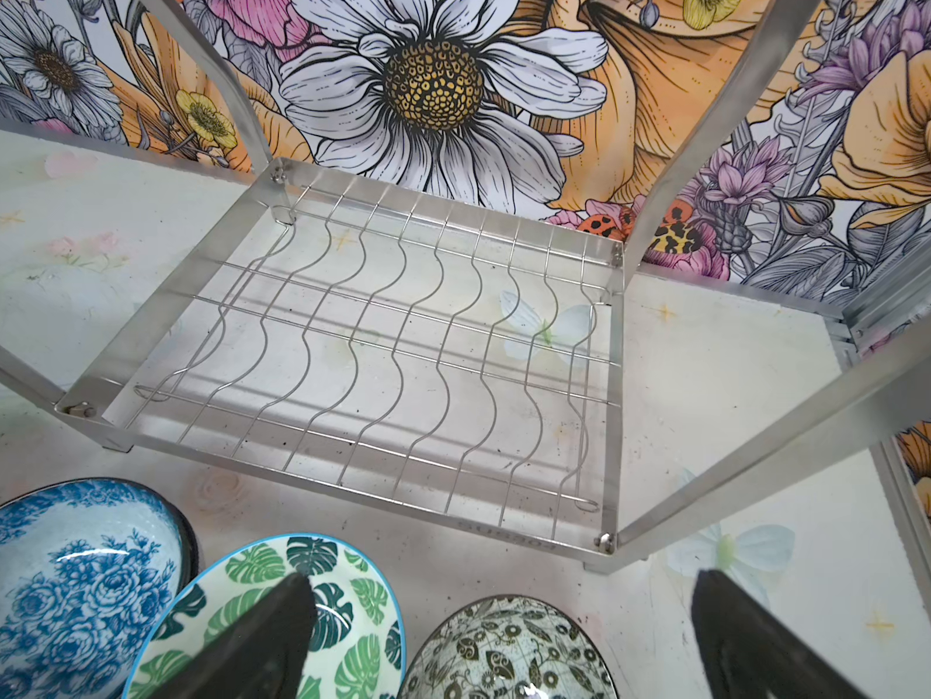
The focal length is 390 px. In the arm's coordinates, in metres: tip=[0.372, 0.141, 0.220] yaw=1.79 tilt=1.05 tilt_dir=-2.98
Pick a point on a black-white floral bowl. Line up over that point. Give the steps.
Black-white floral bowl: at (506, 654)
Going straight down, the gripper lands at: (471, 621)
Error right in the image ≈ 0.024 m
Error up in the image ≈ -0.015 m
Image right, in the arm's axes = (cos(yaw), sin(yaw)) = (cos(1.79), sin(1.79)) = (-0.217, 0.976)
Image up, in the arm's axes = (-sin(yaw), cos(yaw)) = (-0.976, -0.217)
Move = error right × image right + error up × image up = 0.024 × (-0.217, 0.976) + (-0.015) × (-0.976, -0.217) = (0.009, 0.027) m
New position = tip + move = (0.372, 0.141) + (0.009, 0.027) = (0.381, 0.168) m
Length of the move = √(0.009² + 0.027²) = 0.028 m
Lined up already (within 0.02 m)? 0.028 ≥ 0.02, so no
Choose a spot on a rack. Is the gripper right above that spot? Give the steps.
Rack: at (343, 466)
Going straight down, the gripper lands at: (471, 621)
Error right in the image ≈ -0.104 m
Error up in the image ≈ 0.103 m
Image right, in the arm's axes = (cos(yaw), sin(yaw)) = (cos(1.79), sin(1.79)) = (-0.217, 0.976)
Image up, in the arm's axes = (-sin(yaw), cos(yaw)) = (-0.976, -0.217)
Move = error right × image right + error up × image up = -0.104 × (-0.217, 0.976) + 0.103 × (-0.976, -0.217) = (-0.078, -0.124) m
New position = tip + move = (0.372, 0.141) + (-0.078, -0.124) = (0.294, 0.017) m
Length of the move = √((-0.078)² + (-0.124)²) = 0.146 m
Lined up (within 0.02 m)? 0.146 ≥ 0.02, so no
